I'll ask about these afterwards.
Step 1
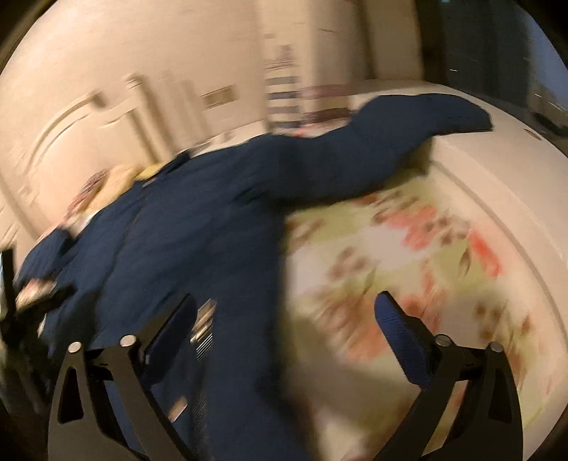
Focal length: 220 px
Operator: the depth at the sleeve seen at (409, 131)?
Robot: The sleeve seen at (409, 131) sits about 226 millimeters away.
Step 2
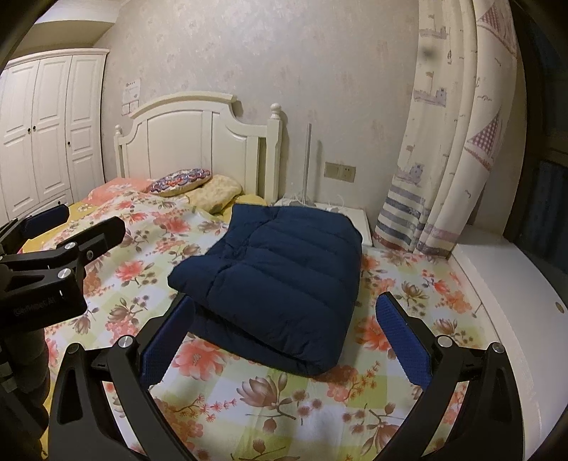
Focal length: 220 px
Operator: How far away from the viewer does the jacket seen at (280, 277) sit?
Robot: I'd estimate 277 millimeters.
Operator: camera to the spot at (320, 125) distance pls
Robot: The camera is 1076 millimeters from the spot at (320, 125).
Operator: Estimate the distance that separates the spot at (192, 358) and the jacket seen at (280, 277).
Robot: Estimated: 176 millimeters.
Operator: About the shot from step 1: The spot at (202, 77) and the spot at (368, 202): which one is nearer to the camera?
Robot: Should be the spot at (368, 202).
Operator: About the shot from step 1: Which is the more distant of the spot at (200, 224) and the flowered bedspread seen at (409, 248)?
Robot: The farther one is the spot at (200, 224).
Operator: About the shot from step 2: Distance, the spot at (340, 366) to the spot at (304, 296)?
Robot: Best guess: 126 millimeters.
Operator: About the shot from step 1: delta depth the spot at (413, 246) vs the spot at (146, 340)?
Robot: Around 129 millimeters deeper.
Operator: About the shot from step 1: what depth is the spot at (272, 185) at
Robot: It's roughly 244 millimeters from the lens.
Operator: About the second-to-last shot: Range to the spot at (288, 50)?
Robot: The spot at (288, 50) sits about 569 millimeters away.
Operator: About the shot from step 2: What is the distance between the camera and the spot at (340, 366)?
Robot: Estimated at 261 millimeters.
